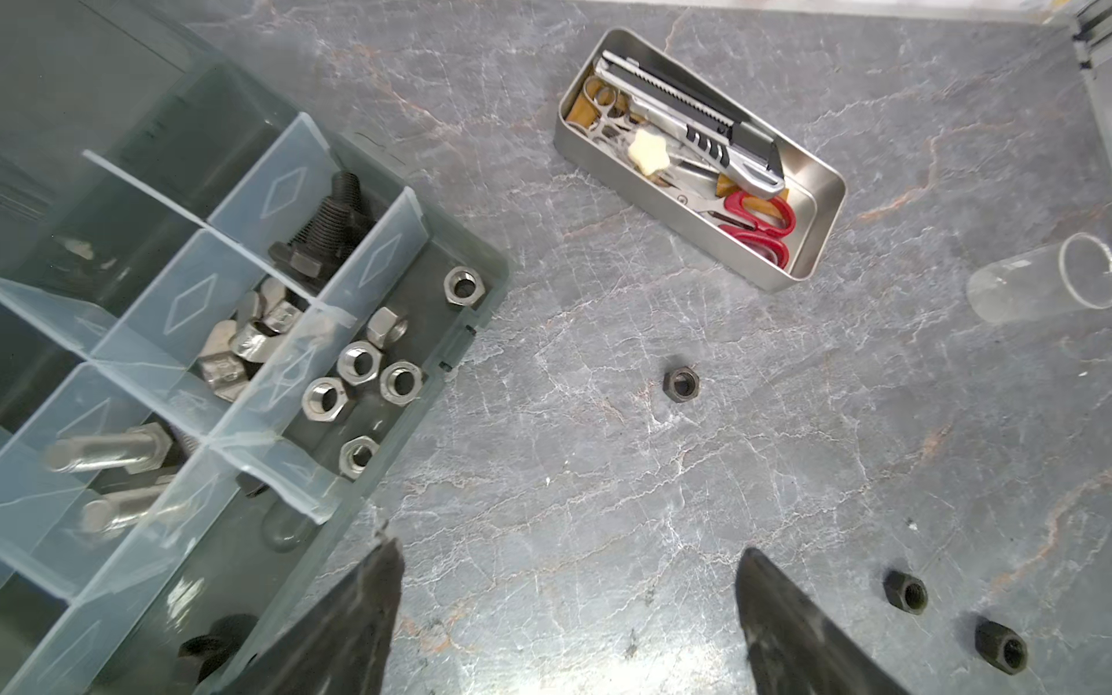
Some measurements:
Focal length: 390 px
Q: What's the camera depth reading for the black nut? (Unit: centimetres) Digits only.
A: 26.4
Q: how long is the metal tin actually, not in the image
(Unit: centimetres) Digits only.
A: 20.6
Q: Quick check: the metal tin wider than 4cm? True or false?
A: True
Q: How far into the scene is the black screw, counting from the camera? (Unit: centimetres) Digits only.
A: 21.3
